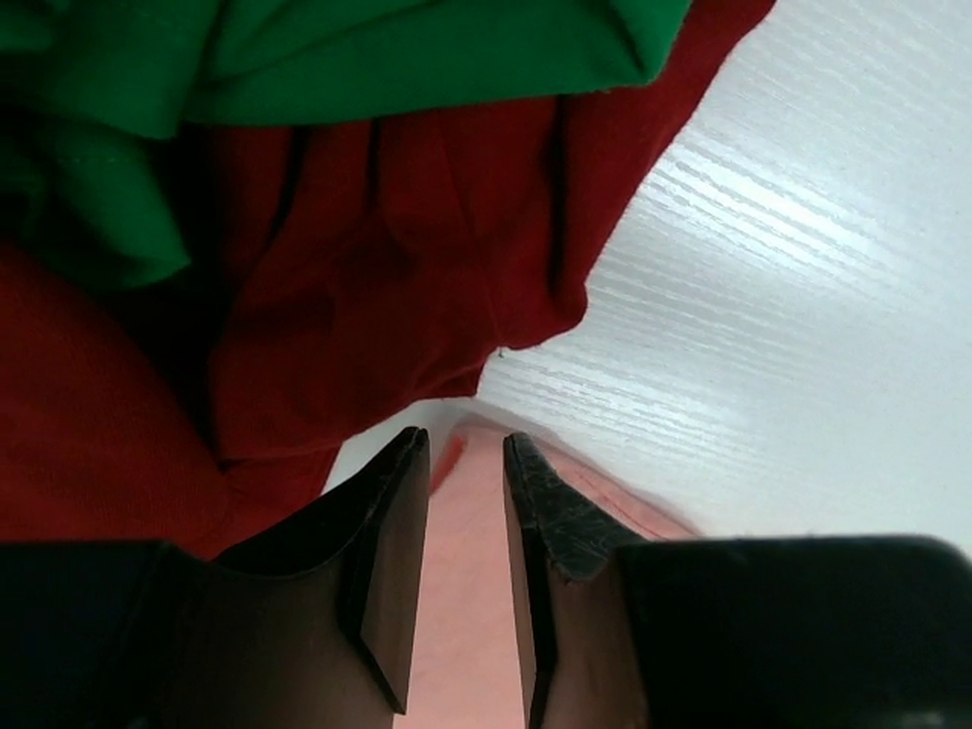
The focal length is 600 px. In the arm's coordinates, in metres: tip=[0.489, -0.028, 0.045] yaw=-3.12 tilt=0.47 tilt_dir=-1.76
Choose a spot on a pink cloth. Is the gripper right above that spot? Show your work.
Pink cloth: pixel (467, 661)
Spot straight below the gripper: (462, 406)
Error right in the image ≈ -0.001 m
Error up in the image ≈ -0.117 m
Image right, in the arm's axes = (cos(yaw), sin(yaw)) = (cos(-3.12), sin(-3.12)) = (-1.000, -0.022)
Image up, in the arm's axes = (-sin(yaw), cos(yaw)) = (0.022, -1.000)
Move = error right × image right + error up × image up = -0.001 × (-1.000, -0.022) + (-0.117) × (0.022, -1.000) = (-0.002, 0.117) m
New position = tip + move = (0.489, -0.028) + (-0.002, 0.117) = (0.487, 0.089) m
Length of the move = √((-0.002)² + 0.117²) = 0.117 m
Lined up (within 0.02 m)? 0.117 ≥ 0.02, so no
